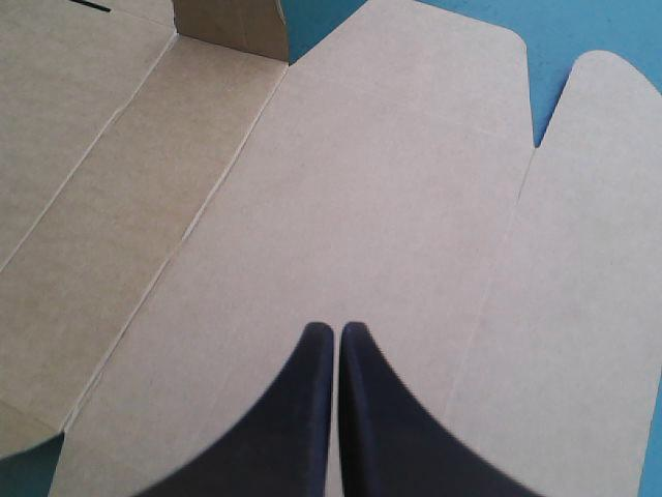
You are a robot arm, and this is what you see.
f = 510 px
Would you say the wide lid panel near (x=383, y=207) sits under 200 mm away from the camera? no
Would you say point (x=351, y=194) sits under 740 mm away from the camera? yes
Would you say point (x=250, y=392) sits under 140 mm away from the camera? no
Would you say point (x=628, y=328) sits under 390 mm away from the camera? yes
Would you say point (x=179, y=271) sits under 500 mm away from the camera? yes
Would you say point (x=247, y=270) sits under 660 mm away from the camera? yes
